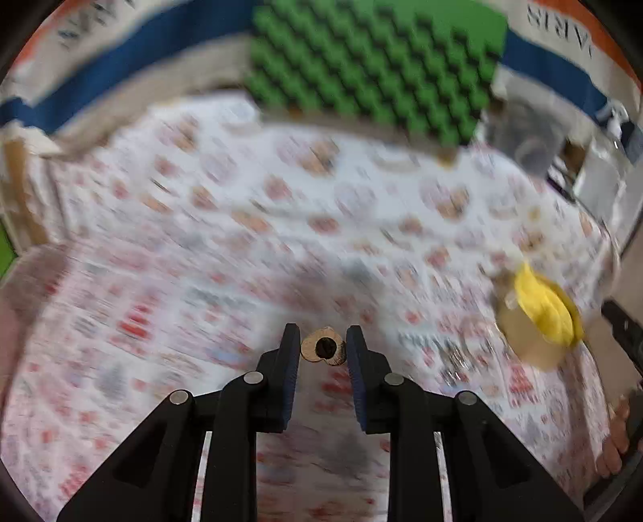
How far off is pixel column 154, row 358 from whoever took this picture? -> The camera is 0.143 meters from pixel column 154, row 358.
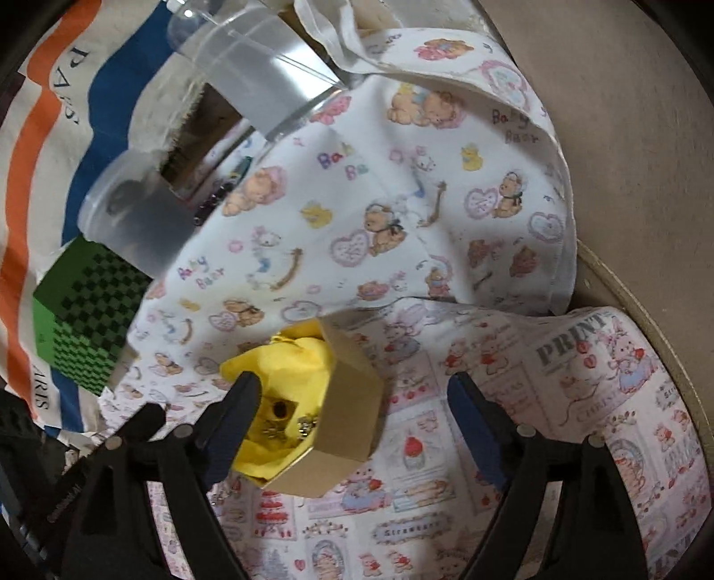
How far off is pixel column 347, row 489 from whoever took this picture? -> The camera is 0.139 meters from pixel column 347, row 489.
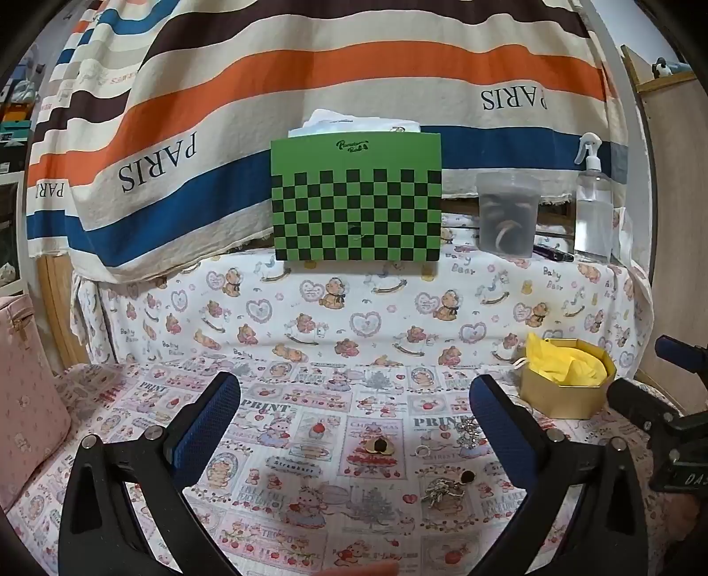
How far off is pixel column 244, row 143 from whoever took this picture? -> The camera is 0.279 meters from pixel column 244, row 143.
